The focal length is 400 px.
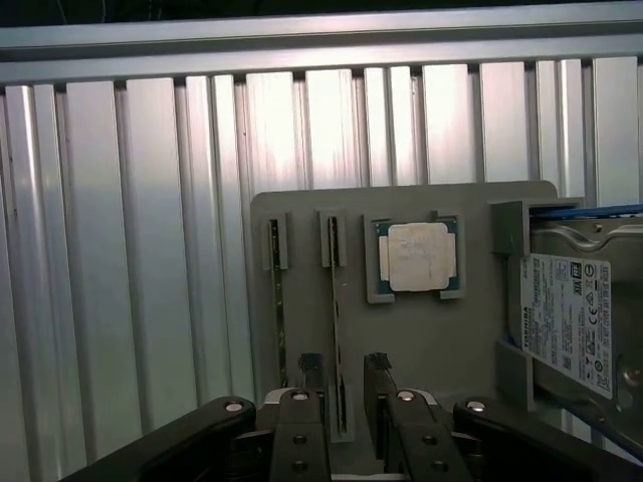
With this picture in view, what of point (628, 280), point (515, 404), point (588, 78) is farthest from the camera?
point (588, 78)

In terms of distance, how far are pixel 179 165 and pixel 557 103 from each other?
0.864ft

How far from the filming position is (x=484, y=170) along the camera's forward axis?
270mm

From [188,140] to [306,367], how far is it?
0.633 feet

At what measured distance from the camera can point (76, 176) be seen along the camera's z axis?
0.864 ft

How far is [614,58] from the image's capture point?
27.2cm

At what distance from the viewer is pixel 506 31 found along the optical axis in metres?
0.27

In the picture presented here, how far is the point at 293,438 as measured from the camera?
0.09 m

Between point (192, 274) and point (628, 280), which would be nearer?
point (628, 280)

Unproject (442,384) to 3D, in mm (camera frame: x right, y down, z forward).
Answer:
(83, 94, 268)

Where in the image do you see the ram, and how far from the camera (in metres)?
(334,292), 0.255 metres

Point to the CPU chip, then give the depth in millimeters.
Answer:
[417, 256], 251 millimeters

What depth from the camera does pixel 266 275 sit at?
264 mm

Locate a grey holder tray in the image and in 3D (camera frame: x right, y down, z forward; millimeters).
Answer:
(442,331), at (82, 58, 266)

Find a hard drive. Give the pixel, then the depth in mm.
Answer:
(573, 321), 195 mm

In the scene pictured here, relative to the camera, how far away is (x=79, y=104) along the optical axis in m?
0.26

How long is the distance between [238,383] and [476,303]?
170 millimetres

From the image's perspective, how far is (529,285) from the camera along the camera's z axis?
0.23 metres

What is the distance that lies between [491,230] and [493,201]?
0.065ft

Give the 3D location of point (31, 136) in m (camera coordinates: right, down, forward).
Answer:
(-0.193, -0.074, 0.262)
